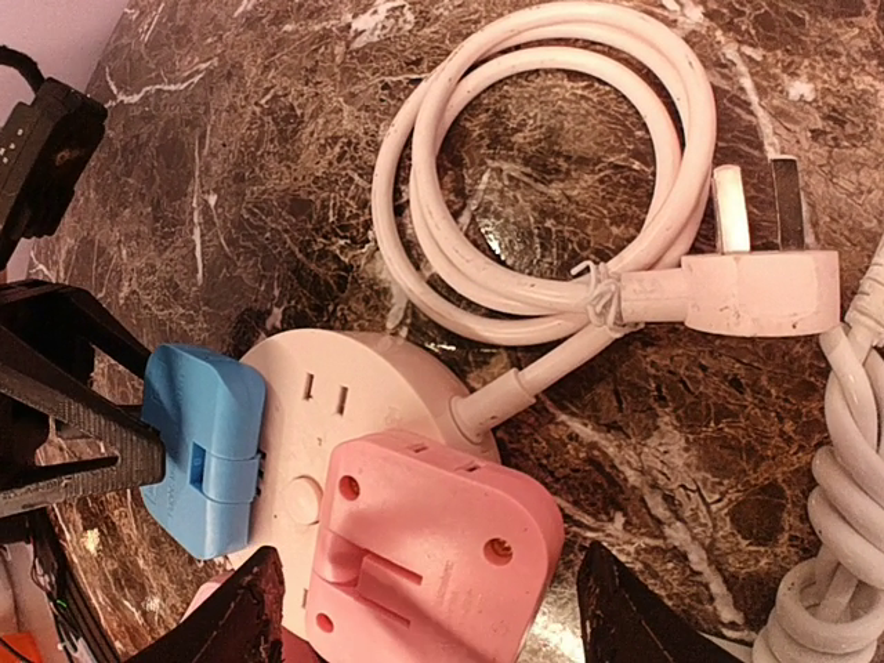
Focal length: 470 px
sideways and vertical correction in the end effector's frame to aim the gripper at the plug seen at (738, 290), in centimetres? 5.6 centimeters to the right, then 6.2 centimeters up.
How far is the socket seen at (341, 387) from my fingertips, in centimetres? 5.3 centimeters.
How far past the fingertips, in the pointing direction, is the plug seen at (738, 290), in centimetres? 0.9 centimeters.
